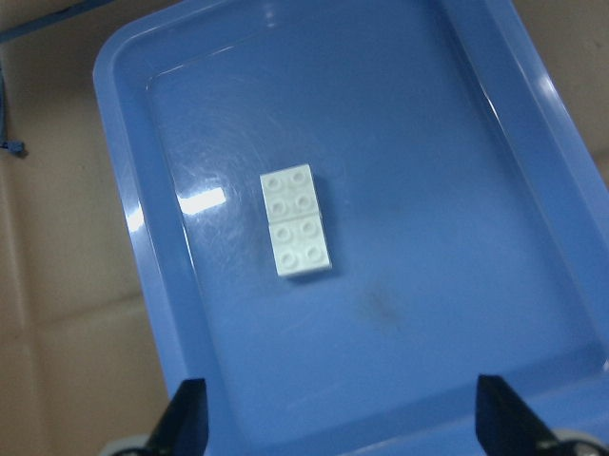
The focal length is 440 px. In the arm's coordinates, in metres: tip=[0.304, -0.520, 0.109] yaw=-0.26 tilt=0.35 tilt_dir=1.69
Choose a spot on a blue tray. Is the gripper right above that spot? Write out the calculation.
Blue tray: pixel (463, 201)
Going straight down, the gripper lands at: (352, 366)
Gap right in the picture ~ 0.073 m
Gap up in the picture ~ 0.097 m
Picture right, in the arm's axes = (cos(yaw), sin(yaw)) = (cos(-0.26), sin(-0.26)) = (0.966, -0.257)
Picture up, in the arm's axes = (-sin(yaw), cos(yaw)) = (0.257, 0.966)
Move = gap right * picture right + gap up * picture up = 0.073 * (0.966, -0.257) + 0.097 * (0.257, 0.966) = (0.095, 0.075) m
Target = tip + move = (0.304, -0.520) + (0.095, 0.075) = (0.399, -0.445) m
Distance to move = sqrt(0.095**2 + 0.075**2) = 0.121 m
Lined up (within 0.02 m)? 0.121 >= 0.02, so no
